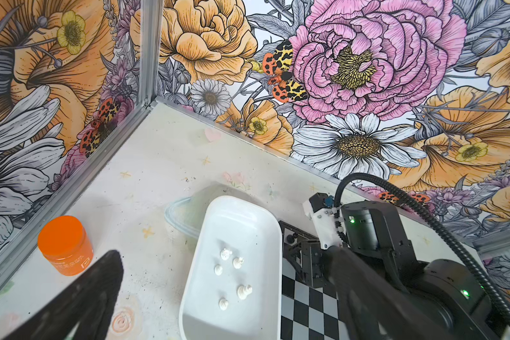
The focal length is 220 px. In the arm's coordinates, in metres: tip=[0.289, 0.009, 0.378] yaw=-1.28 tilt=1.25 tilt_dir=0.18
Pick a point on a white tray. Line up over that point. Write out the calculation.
White tray: at (240, 226)
Spot straight below the gripper: (156, 339)
Offset right in the picture ≈ 0.145 m
Offset up in the picture ≈ 0.185 m
Picture right, in the arm's axes = (cos(yaw), sin(yaw)) = (cos(-1.28), sin(-1.28)) = (0.287, -0.958)
Picture up, in the arm's axes = (-sin(yaw), cos(yaw)) = (0.958, 0.287)
Move = offset right × picture right + offset up × picture up = 0.145 × (0.287, -0.958) + 0.185 × (0.958, 0.287) = (0.219, -0.086) m
New position = tip + move = (0.289, 0.009) + (0.219, -0.086) = (0.508, -0.077) m
Distance to move = √(0.219² + (-0.086)²) = 0.235 m
Lined up to begin with (within 0.02 m)? 0.235 ≥ 0.02, so no
